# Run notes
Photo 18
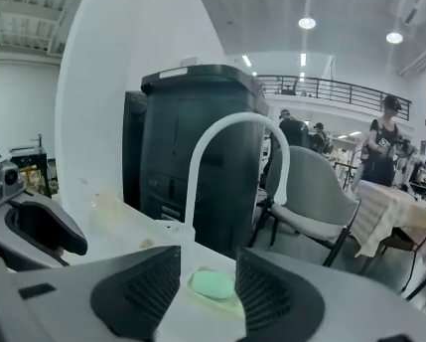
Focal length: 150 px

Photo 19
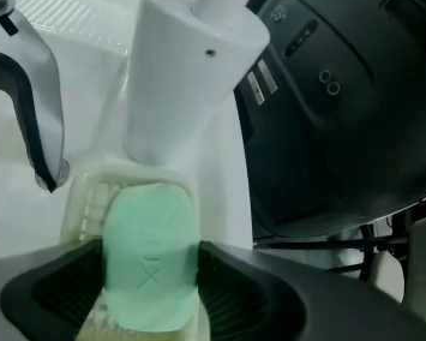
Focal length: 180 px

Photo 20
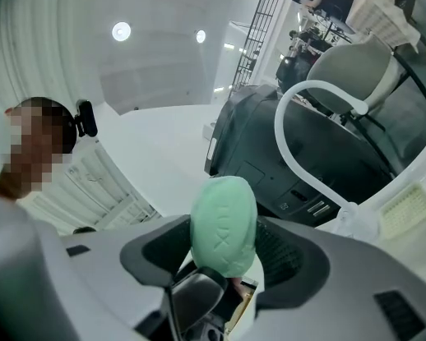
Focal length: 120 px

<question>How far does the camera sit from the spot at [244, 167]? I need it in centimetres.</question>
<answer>59.2</answer>
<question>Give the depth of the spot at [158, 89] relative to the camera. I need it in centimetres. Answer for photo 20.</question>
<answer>393.6</answer>
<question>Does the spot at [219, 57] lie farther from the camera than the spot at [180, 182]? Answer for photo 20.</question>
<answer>Yes</answer>
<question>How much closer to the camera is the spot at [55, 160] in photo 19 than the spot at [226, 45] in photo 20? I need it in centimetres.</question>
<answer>390.3</answer>
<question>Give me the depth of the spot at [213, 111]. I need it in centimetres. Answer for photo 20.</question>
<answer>309.7</answer>
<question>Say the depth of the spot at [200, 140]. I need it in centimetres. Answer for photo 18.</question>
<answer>24.1</answer>
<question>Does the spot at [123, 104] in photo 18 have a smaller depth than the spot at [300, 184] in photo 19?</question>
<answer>No</answer>
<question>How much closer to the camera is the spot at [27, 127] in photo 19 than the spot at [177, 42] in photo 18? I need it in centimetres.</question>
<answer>169.7</answer>
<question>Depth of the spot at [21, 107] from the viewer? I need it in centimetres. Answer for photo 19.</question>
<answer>6.4</answer>
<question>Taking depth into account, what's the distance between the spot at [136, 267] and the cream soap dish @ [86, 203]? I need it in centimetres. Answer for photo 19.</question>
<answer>5.7</answer>
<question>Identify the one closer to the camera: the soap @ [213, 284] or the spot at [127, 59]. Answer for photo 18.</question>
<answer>soap @ [213, 284]</answer>
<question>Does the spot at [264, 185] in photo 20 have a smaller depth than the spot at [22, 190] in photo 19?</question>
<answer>No</answer>
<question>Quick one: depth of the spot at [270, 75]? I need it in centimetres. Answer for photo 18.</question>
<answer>492.7</answer>
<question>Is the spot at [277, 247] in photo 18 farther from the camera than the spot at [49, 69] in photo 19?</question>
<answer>Yes</answer>
